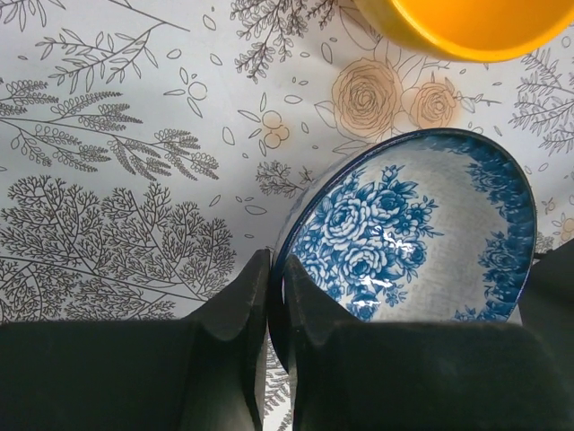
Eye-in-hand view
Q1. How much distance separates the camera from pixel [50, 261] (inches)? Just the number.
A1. 6.3

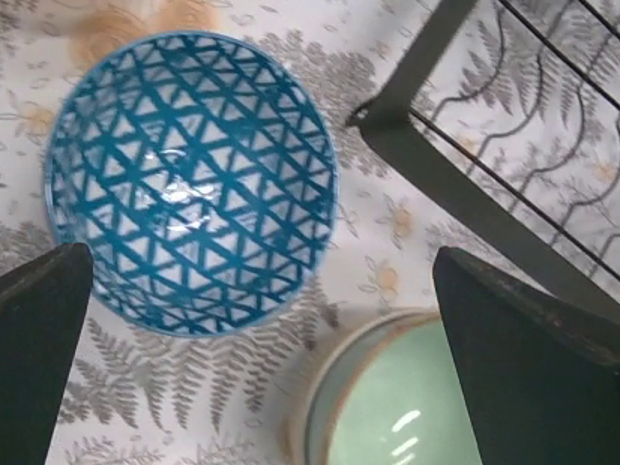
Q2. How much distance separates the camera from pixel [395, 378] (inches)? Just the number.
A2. 11.6

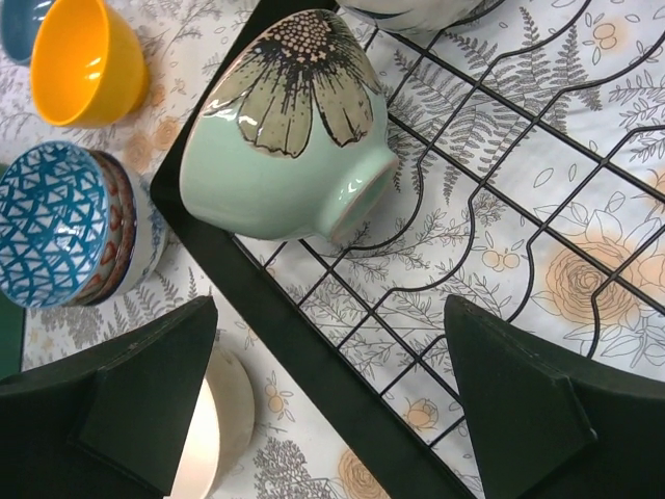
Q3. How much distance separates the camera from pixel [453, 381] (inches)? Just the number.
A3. 9.0

